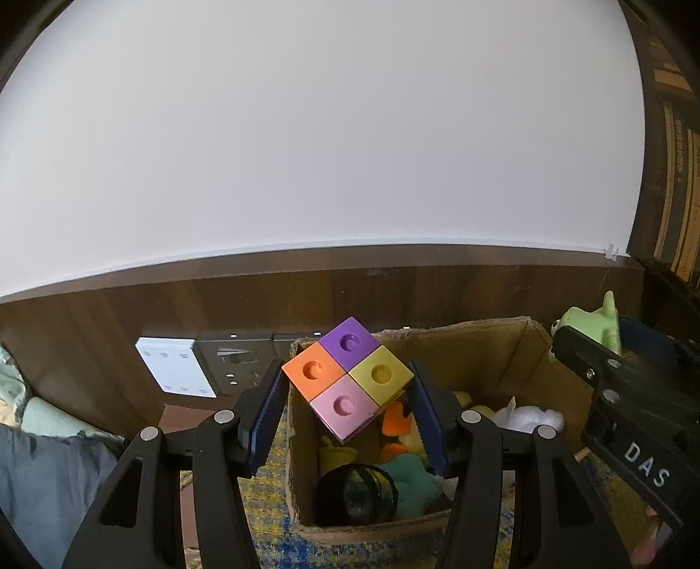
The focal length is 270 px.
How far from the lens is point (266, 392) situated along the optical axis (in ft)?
0.29

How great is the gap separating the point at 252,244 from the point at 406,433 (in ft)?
0.78

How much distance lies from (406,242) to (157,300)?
255 millimetres

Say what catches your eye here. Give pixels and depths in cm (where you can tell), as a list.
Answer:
- open cardboard box (481, 350): 24.1 cm
- frog (591, 326)

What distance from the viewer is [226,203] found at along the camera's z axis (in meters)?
0.22

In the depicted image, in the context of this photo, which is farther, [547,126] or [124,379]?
[124,379]

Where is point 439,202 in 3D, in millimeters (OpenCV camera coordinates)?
(87, -89, 232)

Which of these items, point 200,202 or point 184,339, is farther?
point 184,339

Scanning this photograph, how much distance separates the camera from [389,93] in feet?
0.58

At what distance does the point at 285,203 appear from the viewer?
0.23 m

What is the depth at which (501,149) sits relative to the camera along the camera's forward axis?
20.2cm

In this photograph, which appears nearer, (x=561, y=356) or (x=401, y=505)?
(x=561, y=356)

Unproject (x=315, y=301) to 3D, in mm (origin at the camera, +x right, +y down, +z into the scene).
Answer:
(-27, 4, 233)

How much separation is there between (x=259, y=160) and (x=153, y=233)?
141 millimetres

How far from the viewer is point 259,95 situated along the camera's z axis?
0.562 feet

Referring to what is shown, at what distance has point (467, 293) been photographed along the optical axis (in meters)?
0.23

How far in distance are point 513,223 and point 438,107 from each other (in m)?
0.14

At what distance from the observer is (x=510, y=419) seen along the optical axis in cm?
18.4
